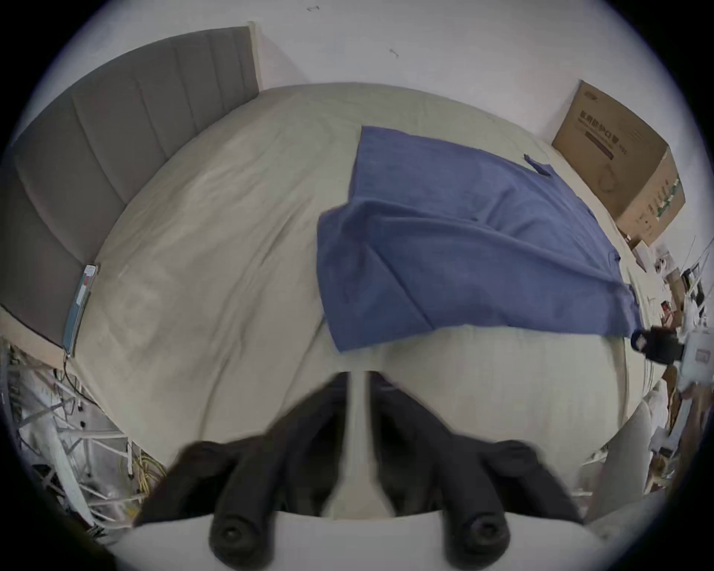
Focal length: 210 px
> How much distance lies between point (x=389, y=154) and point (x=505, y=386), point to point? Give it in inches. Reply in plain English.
They're about 13.3 inches apart.
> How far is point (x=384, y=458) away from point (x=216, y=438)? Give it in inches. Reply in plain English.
Straight line: 5.3 inches.
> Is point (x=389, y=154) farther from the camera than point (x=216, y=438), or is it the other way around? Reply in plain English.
Looks like point (x=389, y=154).
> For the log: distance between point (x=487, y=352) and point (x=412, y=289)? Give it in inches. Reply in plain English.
That's roughly 3.5 inches.
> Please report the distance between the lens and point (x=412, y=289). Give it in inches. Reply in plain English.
6.5 inches.
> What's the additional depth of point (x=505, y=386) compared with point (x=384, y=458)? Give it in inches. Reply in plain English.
Depth difference is 2.8 inches.
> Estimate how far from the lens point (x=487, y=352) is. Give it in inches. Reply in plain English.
The camera is 6.2 inches from point (x=487, y=352).
